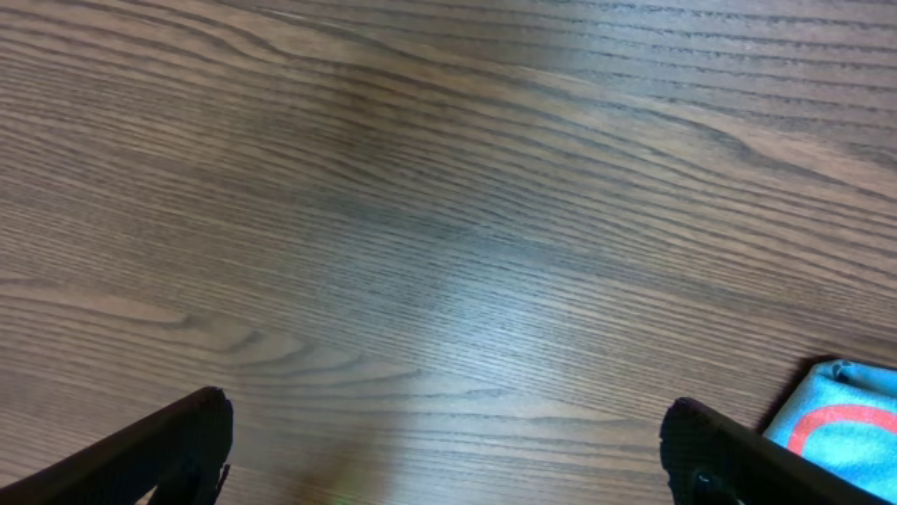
(1) How far is the cloth at [833, 425] in front of your fingers, counting only the direction they point? Spell it out.
Solution: ten centimetres
(2) does the gripper need to shift right to line up with the cloth at [833, 425]
Solution: yes
(3) Going by the picture from the wrist, should the gripper shift up or shift down to point at the cloth at [833, 425]?
Solution: down
